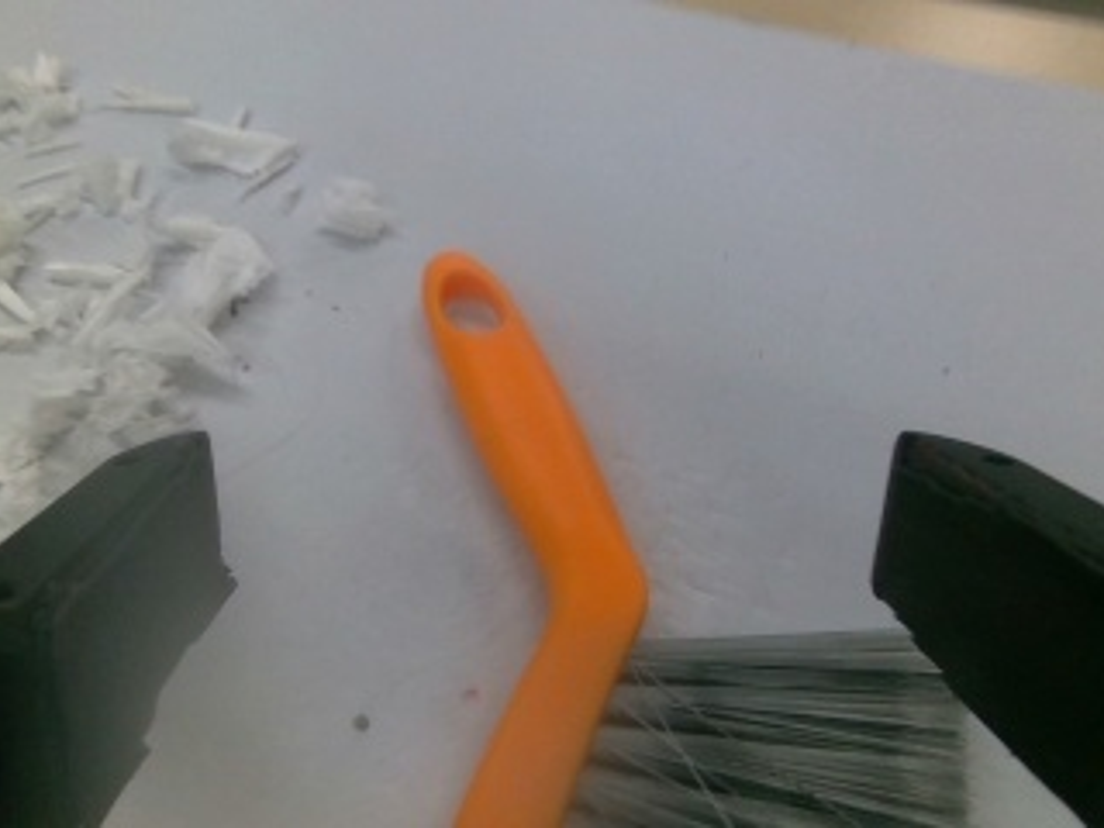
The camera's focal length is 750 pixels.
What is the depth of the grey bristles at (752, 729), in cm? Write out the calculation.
Actual size ≈ 6.8 cm
Edges: (598, 729), (964, 729)
Size in pixels = 964 - 598 = 366 px
Distance = focal length * actual size / size in pixels = 750 * 6.8 / 366 = 13.9 cm
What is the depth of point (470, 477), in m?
0.177
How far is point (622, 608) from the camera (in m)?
0.150
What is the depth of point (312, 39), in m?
0.300
